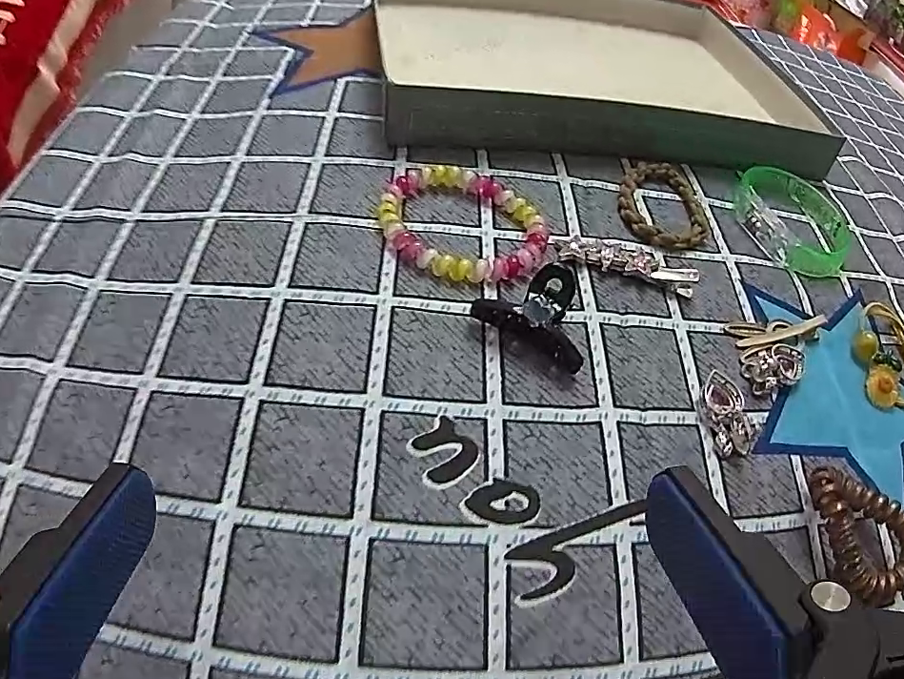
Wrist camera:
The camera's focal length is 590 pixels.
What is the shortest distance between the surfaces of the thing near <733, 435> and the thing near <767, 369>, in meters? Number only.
0.010

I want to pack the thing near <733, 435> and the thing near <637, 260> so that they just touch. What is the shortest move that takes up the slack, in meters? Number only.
0.045

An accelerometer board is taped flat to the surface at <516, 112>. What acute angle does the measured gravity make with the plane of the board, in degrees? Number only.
4

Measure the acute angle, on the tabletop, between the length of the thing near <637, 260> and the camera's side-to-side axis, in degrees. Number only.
9

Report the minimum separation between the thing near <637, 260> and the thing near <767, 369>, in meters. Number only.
0.036

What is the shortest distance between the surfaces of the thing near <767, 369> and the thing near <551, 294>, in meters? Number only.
0.073

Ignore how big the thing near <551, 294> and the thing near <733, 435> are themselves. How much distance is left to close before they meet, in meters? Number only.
0.050

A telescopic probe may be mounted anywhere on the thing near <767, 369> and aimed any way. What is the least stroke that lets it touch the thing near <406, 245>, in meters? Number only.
0.093

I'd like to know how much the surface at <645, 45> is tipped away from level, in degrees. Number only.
1

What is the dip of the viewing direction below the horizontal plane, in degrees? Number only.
51

